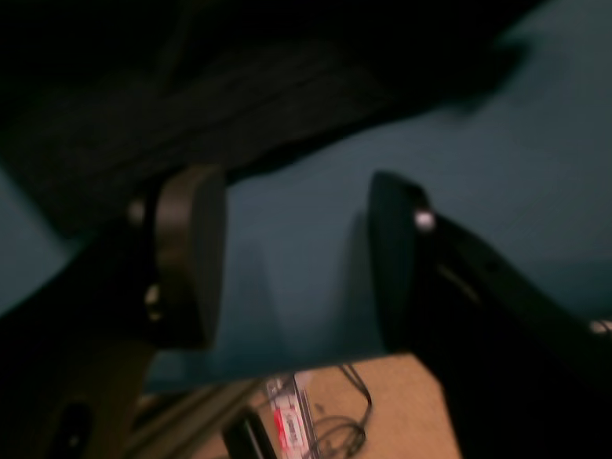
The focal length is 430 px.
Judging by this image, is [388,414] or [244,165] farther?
[388,414]

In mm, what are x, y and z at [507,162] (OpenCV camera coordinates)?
(59, -20, 128)

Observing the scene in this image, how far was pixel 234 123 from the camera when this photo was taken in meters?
0.150

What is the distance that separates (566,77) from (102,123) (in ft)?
0.517

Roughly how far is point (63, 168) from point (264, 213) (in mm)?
84

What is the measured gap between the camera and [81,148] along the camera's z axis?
0.536 ft

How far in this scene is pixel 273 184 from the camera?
0.479ft

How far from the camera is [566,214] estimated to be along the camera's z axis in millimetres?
122

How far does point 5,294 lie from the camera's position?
6.86 inches

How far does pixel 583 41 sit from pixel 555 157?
33 mm

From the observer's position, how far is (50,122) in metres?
0.167

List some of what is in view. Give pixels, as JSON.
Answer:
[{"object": "dark shirt", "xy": [144, 79]}]

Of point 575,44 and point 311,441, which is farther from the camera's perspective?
point 311,441

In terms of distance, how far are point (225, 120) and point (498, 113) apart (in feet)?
0.290

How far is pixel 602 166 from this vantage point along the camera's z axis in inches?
4.69

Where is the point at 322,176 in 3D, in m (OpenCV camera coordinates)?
(0.005, -0.018, 0.142)

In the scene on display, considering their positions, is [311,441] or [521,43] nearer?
[521,43]

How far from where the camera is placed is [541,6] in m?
0.125
